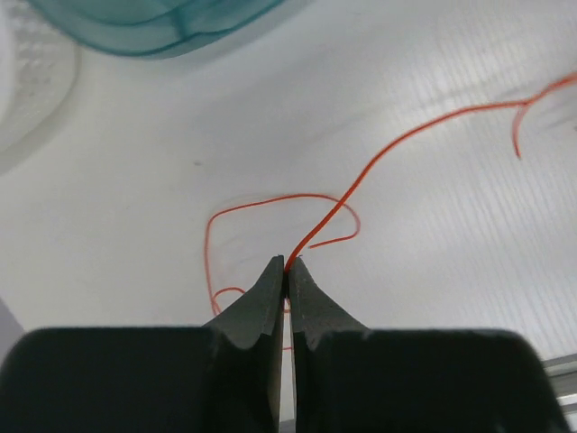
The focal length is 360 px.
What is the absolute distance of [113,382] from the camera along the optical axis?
3.1 centimetres

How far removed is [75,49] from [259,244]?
213mm

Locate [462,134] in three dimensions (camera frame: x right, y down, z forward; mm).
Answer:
(129, -64, 238)

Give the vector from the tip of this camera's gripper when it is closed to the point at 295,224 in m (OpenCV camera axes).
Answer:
(0.017, -0.020, 0.140)

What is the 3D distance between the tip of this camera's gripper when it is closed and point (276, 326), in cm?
7.3

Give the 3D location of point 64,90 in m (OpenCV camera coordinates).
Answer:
(-0.175, -0.114, 0.295)

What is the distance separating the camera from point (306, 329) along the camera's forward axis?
2.90 inches

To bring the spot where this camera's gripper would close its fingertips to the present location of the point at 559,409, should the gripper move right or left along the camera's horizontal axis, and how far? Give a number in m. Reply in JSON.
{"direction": "right", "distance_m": 0.025}

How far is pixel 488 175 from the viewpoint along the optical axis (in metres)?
0.243

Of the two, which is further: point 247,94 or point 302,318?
point 247,94

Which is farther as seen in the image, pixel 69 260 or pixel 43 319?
pixel 43 319

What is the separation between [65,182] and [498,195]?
36.2 cm

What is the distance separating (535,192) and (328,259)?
6.19 inches

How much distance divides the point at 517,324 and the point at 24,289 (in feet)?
1.575

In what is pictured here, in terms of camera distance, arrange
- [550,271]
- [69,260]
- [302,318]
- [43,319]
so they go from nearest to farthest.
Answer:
[302,318], [550,271], [69,260], [43,319]

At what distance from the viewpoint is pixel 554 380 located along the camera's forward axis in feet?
0.928

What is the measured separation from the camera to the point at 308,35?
0.789ft

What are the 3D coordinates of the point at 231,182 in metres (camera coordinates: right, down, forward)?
(-0.037, -0.037, 0.290)

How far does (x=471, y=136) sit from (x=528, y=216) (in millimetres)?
72

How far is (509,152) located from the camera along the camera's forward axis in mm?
234

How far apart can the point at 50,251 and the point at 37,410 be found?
392 mm

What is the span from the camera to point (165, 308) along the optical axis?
0.352m

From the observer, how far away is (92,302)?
1.223ft

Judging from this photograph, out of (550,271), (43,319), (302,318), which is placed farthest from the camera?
(43,319)

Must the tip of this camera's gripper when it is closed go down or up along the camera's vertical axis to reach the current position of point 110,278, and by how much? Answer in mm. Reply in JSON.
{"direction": "down", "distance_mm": 33}

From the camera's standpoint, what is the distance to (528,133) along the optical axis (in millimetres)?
228
